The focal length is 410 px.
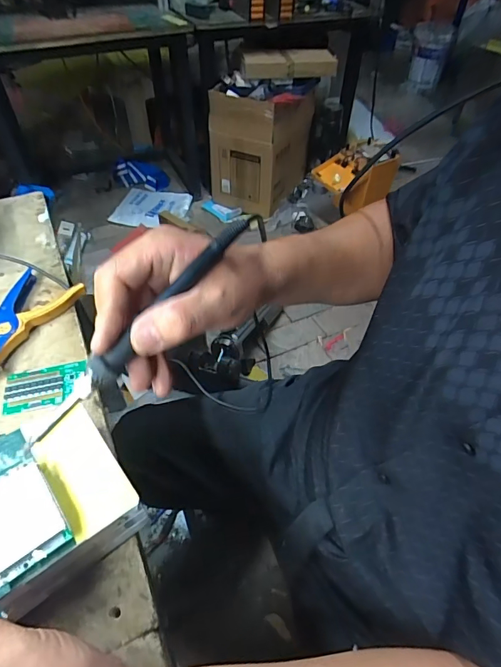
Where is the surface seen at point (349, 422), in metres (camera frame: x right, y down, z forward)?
(0.090, 0.081, 0.371)

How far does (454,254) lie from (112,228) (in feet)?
5.72

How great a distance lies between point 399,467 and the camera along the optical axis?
330 mm

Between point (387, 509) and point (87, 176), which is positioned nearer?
point (387, 509)

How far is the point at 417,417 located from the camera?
30.5 cm

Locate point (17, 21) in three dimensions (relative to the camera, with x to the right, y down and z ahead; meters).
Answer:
(-0.822, -1.100, 1.441)

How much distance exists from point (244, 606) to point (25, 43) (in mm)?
1733

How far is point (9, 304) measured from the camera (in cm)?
50.1

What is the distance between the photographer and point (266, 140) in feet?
5.32

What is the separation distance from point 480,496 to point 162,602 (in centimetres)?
85.1

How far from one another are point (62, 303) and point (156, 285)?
0.29 m

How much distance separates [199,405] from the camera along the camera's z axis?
695mm

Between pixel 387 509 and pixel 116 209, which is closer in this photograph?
pixel 387 509

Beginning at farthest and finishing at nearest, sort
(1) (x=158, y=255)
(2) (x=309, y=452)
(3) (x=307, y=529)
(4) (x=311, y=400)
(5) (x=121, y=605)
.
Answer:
1. (4) (x=311, y=400)
2. (2) (x=309, y=452)
3. (3) (x=307, y=529)
4. (5) (x=121, y=605)
5. (1) (x=158, y=255)

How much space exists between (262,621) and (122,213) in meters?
1.63

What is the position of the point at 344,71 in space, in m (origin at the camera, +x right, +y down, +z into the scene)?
(0.446, -1.239, 1.933)

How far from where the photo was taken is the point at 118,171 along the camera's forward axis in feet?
6.72

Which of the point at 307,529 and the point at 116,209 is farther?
the point at 116,209

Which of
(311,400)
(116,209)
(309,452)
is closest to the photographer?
(309,452)

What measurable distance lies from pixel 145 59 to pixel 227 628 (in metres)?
2.37

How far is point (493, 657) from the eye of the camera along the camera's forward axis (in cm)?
25.8

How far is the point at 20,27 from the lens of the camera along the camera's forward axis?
4.608 ft

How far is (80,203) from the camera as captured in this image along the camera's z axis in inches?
73.20
